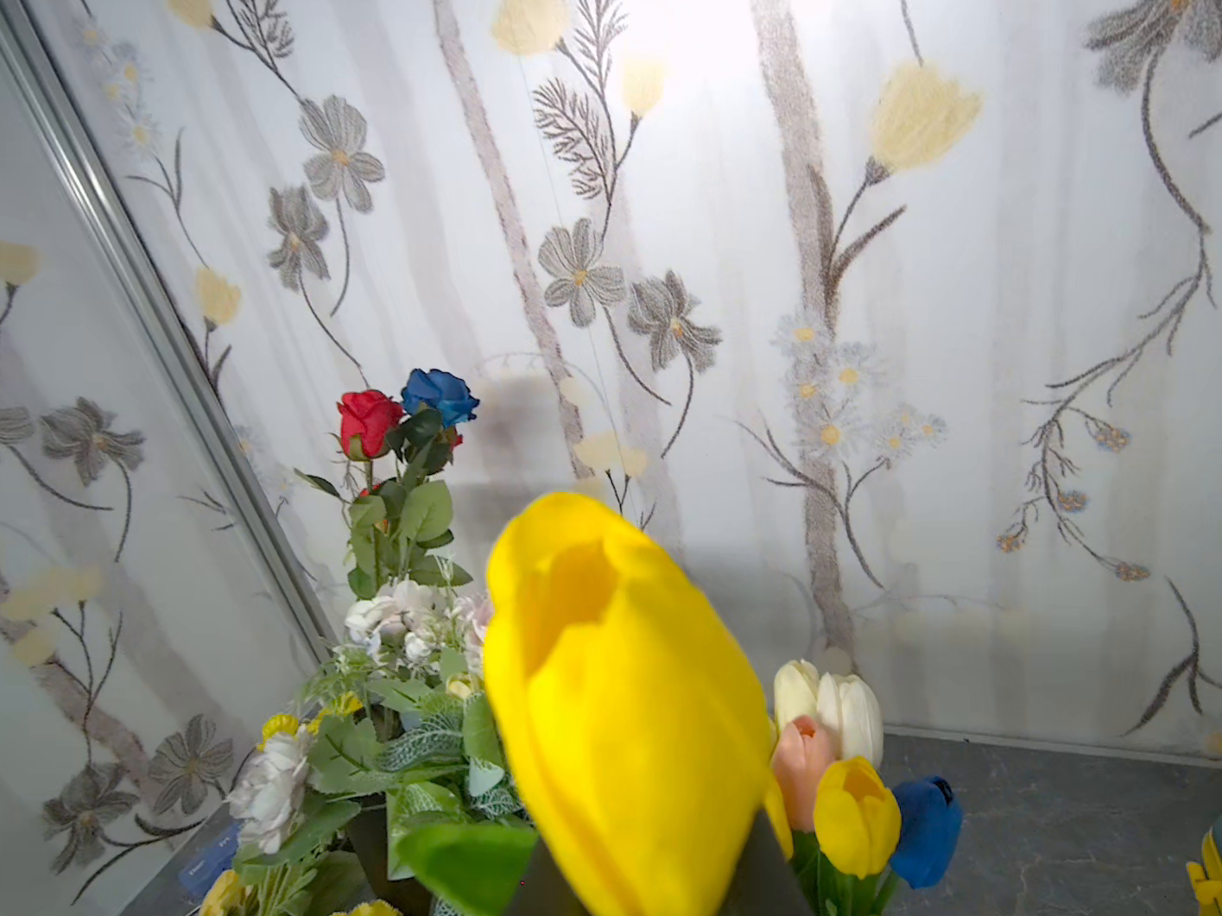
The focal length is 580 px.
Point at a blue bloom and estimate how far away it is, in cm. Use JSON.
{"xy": [432, 388], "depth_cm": 53.5}
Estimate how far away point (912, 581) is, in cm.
60.6
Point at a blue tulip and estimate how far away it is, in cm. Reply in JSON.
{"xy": [927, 802], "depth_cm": 26.3}
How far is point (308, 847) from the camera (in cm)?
8.5
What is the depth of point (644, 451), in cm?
65.3
